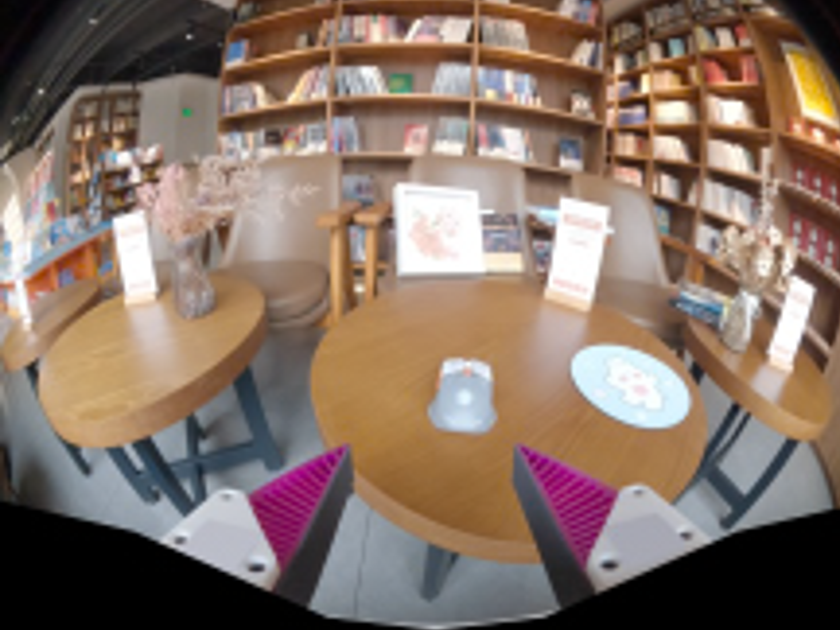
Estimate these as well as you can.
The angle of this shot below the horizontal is 26 degrees.
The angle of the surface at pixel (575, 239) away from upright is 1 degree.
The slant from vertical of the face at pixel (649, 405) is 89 degrees.
